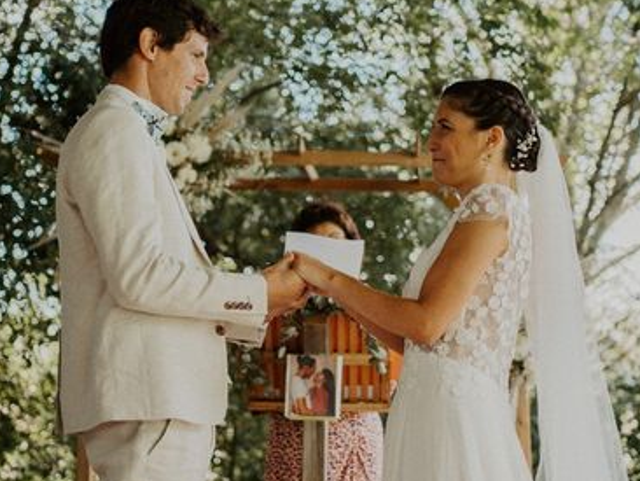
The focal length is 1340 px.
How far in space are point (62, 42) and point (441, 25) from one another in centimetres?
228

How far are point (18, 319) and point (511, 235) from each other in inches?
188

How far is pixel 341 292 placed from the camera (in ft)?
9.68

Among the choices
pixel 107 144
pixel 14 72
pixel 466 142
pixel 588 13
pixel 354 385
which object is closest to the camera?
pixel 107 144

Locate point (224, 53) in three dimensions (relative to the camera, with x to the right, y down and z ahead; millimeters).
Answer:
(-545, -1070, 7687)

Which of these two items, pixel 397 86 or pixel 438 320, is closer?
pixel 438 320

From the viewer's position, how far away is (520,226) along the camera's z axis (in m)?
3.02

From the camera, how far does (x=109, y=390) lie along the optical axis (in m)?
2.53

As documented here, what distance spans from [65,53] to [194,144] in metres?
2.54

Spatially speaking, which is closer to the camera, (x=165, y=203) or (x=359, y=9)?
(x=165, y=203)

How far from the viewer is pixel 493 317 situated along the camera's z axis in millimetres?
2996

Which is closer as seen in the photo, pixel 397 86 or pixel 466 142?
pixel 466 142

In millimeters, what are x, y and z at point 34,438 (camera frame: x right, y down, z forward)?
(-1638, 1132, 7708)

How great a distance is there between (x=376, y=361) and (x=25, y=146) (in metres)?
3.16

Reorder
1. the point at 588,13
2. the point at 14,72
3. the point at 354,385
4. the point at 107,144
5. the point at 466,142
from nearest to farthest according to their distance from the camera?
the point at 107,144
the point at 466,142
the point at 354,385
the point at 14,72
the point at 588,13

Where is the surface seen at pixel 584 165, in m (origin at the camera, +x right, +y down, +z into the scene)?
(1.84, -0.52, 9.33)

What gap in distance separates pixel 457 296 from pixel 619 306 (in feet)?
24.7

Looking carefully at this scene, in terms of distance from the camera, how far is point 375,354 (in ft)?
15.7

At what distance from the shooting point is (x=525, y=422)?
5086 millimetres

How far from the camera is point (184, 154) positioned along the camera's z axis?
491 cm

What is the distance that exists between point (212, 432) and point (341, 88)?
17.6 ft

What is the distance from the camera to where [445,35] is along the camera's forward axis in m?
8.07

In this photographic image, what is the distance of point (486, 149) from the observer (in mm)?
3101
